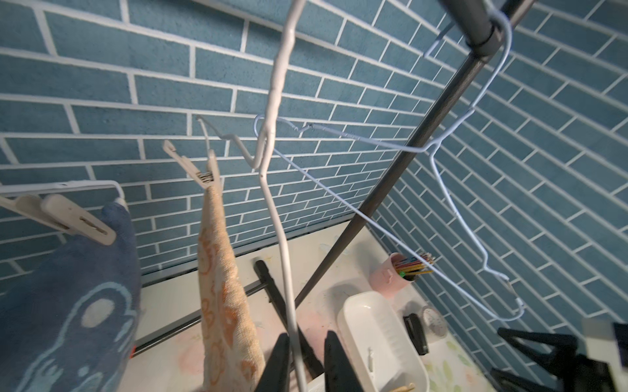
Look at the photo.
Let me know the depth of the spot at 449,101.
Approx. 22.7 cm
From the camera, how far is the spot at 187,83?
Approx. 28.5 cm
Which is nearer in depth, the spot at 439,192 or the spot at 507,102?
The spot at 507,102
Estimate the distance between the camera and the spot at 350,176.
Approx. 71.6 cm
Along the viewing direction, how far away is the spot at 169,301?
Approx. 48.4 cm
Does the spot at 121,243 sit beyond the 45 cm mark from the camera? Reply YES or NO.
NO
Work out how far the spot at 439,192 is from the spot at 350,176.
Approx. 30.6 cm
